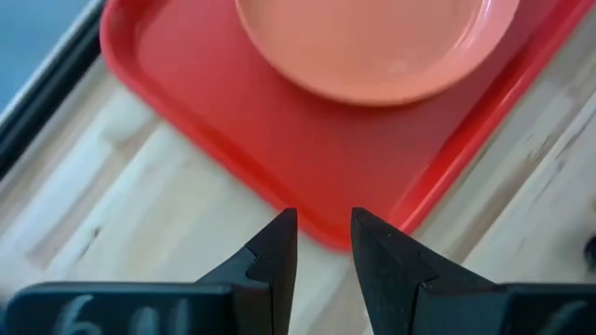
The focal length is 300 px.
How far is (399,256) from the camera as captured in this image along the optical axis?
2.75 inches

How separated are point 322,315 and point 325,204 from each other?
106mm

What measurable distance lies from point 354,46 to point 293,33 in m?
0.059

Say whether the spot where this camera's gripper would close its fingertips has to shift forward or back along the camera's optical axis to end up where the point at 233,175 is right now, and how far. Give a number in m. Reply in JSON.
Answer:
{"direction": "forward", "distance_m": 0.168}

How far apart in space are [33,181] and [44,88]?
95 millimetres

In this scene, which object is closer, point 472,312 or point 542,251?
point 472,312

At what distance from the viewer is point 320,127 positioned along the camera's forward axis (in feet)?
0.954

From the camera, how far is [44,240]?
30.1cm

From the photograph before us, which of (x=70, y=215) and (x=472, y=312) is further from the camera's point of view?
(x=70, y=215)

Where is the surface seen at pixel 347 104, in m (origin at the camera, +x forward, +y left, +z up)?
(0.291, -0.046, 0.063)

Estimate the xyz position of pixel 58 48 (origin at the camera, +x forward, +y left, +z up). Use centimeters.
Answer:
(29.5, 23.9, 12.0)

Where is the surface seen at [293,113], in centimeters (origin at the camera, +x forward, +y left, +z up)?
(29.3, 0.6, 5.5)

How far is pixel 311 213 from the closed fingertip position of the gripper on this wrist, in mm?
176

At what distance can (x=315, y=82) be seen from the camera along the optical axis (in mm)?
263

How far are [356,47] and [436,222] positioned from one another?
7.19 inches

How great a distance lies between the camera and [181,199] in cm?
29.6

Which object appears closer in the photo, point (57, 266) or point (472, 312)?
point (472, 312)

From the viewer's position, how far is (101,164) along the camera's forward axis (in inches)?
11.87

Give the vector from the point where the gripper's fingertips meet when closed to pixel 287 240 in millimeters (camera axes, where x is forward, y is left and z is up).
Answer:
(-31, 13, 1)

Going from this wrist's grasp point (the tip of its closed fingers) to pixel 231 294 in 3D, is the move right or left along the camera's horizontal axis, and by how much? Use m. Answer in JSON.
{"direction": "left", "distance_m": 0.018}

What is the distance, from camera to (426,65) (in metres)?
0.276

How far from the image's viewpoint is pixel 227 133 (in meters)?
0.294

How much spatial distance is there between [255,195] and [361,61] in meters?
0.163

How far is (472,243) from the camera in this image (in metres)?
0.280

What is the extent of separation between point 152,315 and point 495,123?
304 millimetres
